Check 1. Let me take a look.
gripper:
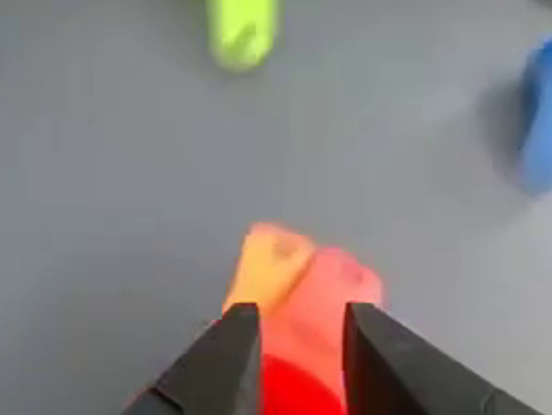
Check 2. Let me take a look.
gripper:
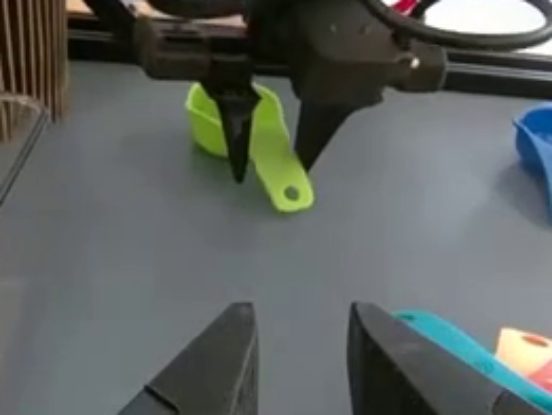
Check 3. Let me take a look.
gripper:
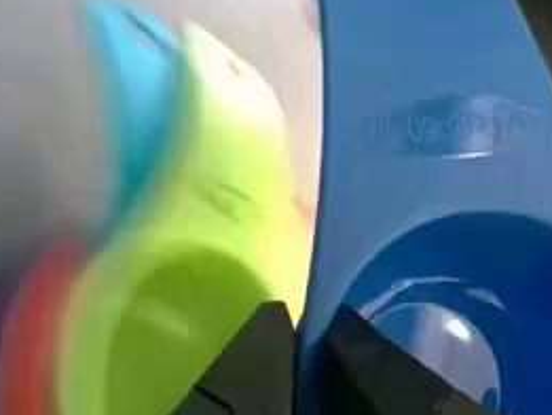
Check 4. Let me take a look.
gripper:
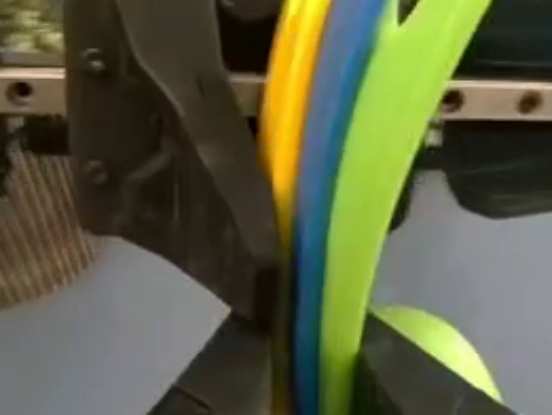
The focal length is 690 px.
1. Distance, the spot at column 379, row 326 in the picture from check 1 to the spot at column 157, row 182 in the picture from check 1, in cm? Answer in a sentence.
That's roughly 23.5 cm.
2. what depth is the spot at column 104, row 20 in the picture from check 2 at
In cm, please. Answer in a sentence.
It's roughly 59.5 cm from the lens.
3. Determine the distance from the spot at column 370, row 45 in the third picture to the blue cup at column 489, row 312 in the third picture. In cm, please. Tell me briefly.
Somewhere around 5.0 cm.
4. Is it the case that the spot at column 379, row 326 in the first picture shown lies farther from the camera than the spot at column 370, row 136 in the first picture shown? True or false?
false
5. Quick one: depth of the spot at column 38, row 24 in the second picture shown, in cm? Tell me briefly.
Roughly 44.8 cm.
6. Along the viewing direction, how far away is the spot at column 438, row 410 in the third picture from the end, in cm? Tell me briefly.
7.2 cm.
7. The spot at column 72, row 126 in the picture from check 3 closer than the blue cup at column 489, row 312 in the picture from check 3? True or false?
false
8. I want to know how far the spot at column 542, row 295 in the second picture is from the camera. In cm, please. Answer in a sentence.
That's 39.2 cm.
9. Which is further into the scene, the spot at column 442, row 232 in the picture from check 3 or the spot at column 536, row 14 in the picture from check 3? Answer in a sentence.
My answer is the spot at column 536, row 14 in the picture from check 3.
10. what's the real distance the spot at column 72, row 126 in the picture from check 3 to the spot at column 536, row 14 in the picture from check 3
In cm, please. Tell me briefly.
approx 13.4 cm
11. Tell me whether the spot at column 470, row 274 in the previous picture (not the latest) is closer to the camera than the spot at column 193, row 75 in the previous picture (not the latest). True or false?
true
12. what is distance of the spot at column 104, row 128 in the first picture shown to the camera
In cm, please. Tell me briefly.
About 32.8 cm from the camera.
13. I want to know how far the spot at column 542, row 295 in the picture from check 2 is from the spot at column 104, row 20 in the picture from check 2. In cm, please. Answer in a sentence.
They're about 41.5 cm apart.
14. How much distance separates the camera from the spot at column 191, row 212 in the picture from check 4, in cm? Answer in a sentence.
The spot at column 191, row 212 in the picture from check 4 sits about 10.1 cm away.
